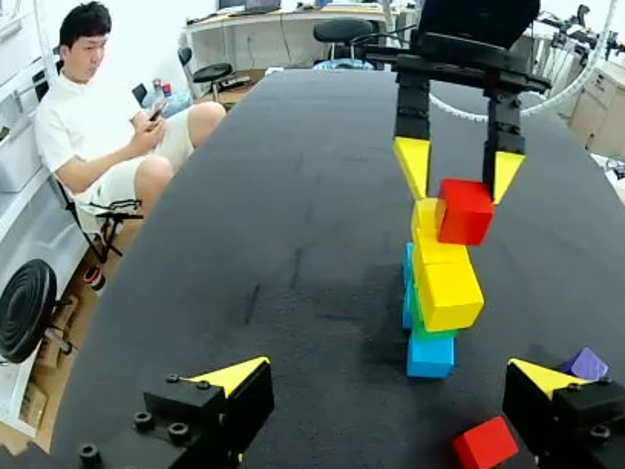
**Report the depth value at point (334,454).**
19 cm

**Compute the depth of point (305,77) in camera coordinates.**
68 cm

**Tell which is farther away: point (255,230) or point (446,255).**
Point (255,230)

